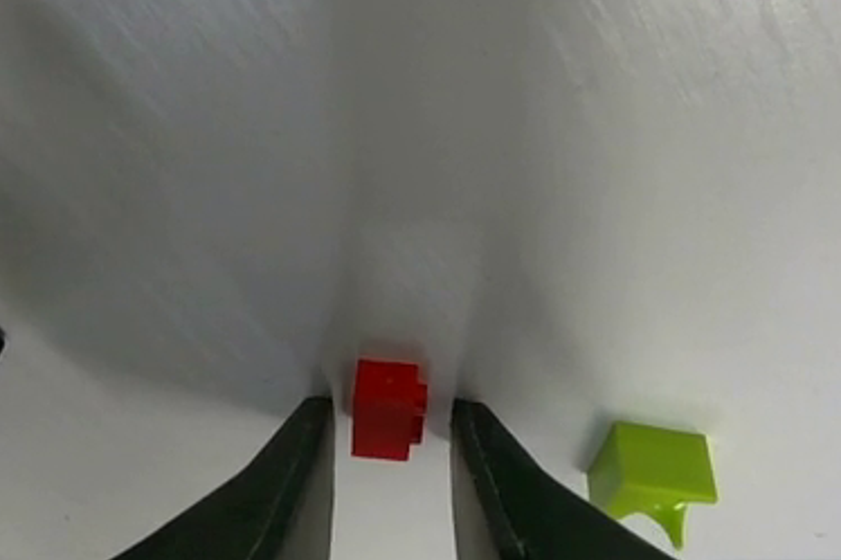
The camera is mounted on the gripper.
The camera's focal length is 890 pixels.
(1) What does the tiny red studded plastic brick at (387,408) measure across?
Solution: 1.2 cm
